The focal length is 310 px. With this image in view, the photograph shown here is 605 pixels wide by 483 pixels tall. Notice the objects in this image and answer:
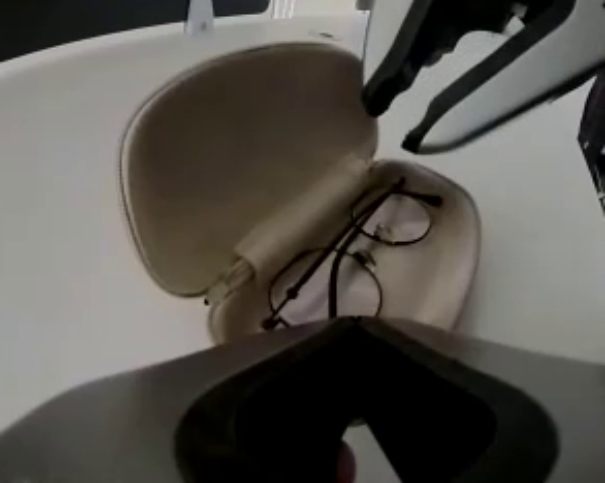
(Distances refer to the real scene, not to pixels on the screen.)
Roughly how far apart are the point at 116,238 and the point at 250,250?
9.0 centimetres

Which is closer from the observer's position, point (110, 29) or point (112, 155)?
point (112, 155)

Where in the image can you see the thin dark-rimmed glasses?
(349, 252)

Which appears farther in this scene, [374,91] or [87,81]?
[87,81]

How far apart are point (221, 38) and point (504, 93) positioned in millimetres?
439

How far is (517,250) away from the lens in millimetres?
193

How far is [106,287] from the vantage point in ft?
0.479

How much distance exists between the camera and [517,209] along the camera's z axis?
226 mm

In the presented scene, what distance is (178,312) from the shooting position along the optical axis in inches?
5.75

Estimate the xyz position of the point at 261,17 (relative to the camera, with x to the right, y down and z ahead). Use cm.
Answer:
(-9.5, -42.1, 50.3)

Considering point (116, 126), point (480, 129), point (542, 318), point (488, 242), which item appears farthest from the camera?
point (116, 126)

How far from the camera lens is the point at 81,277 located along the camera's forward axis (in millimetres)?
146

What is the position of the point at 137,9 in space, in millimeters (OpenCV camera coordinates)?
(-223, -276, 311)

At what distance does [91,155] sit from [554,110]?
745mm

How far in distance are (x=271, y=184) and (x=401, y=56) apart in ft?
0.259

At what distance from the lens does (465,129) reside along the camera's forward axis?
0.284 feet

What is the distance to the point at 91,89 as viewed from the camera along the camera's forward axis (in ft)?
0.833

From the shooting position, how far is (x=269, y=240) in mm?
133
